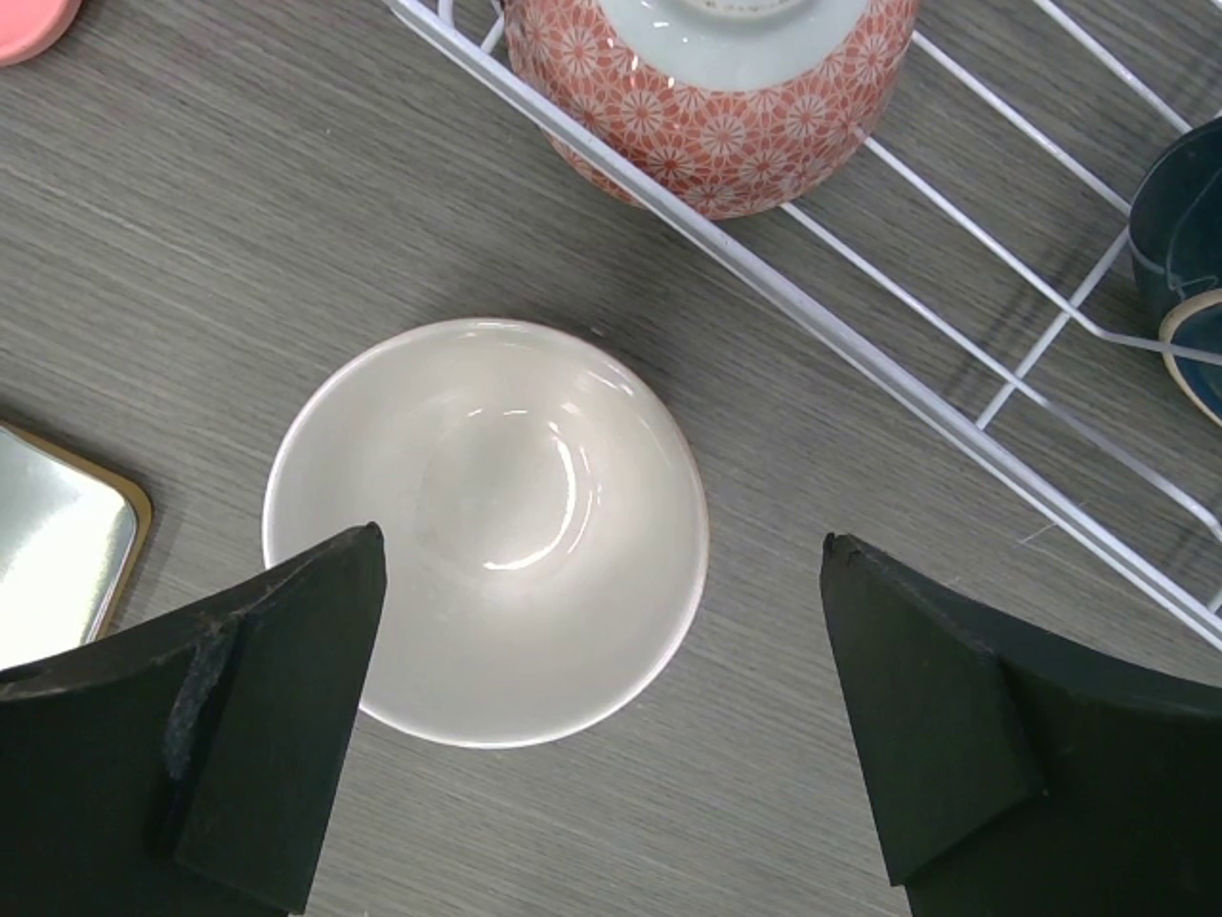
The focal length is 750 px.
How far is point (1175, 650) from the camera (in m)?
0.281
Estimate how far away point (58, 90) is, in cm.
22.8
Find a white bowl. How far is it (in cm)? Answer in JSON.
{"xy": [487, 526], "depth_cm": 25.2}
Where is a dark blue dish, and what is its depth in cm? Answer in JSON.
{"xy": [1184, 249], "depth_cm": 18.8}
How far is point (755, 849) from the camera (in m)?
0.288
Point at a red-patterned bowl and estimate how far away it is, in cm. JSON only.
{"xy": [716, 86], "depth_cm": 17.5}
